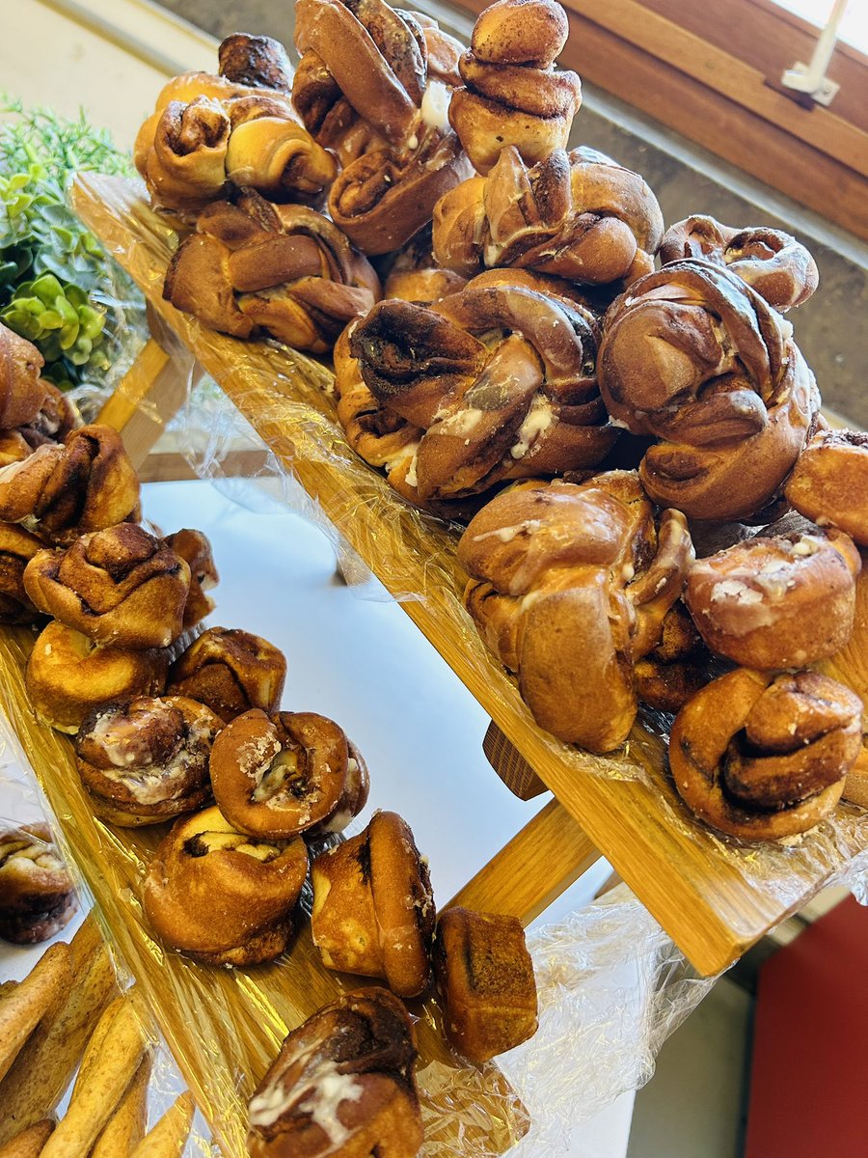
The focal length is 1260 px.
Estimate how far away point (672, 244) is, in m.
0.613
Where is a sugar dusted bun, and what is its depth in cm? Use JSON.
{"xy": [766, 752], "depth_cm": 46.3}
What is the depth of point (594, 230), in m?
0.588
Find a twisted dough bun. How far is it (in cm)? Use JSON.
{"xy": [575, 596], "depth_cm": 48.4}
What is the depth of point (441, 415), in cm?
56.2
